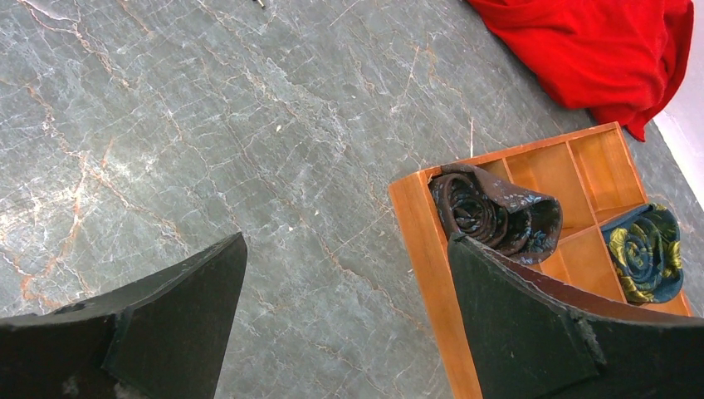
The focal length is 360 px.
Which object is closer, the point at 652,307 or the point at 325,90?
the point at 325,90

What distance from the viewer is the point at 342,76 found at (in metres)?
0.31

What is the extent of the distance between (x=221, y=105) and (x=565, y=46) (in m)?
0.34

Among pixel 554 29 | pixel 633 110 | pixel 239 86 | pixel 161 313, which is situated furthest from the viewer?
pixel 633 110

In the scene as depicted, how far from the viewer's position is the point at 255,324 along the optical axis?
0.811 ft

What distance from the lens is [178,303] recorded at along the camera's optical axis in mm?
91

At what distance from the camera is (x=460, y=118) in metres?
0.35

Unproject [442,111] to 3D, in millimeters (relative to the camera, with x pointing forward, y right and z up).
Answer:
(347, 90, 86)

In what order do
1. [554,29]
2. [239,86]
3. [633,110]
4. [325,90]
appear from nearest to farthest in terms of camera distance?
[239,86] → [325,90] → [554,29] → [633,110]

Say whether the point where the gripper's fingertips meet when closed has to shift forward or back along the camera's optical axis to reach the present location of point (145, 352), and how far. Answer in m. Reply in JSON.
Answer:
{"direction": "back", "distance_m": 0.073}

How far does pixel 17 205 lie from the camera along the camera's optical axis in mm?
212

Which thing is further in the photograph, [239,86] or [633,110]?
[633,110]

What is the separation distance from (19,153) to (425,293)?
0.961ft

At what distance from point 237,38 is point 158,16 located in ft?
0.19

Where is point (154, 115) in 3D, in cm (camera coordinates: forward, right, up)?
(25.0, -13.7, 5.9)

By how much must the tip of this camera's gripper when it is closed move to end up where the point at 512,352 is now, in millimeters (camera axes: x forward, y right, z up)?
(-58, 43, -22)

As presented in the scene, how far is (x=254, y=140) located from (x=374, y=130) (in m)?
0.10

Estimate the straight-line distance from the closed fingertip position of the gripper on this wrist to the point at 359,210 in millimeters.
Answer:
144

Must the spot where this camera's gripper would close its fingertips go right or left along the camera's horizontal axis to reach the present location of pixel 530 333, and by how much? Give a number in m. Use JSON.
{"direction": "right", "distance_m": 0.043}

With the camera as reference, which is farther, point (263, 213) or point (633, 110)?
point (633, 110)

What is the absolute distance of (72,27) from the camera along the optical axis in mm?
242

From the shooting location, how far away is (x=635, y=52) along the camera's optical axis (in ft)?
1.16

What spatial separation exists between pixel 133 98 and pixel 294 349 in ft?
0.68

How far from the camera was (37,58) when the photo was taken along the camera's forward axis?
23.1 cm

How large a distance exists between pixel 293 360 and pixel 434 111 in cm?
24.8

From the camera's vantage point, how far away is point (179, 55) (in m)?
0.27

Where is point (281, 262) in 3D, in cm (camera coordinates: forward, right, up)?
(26.2, -5.0, -4.5)
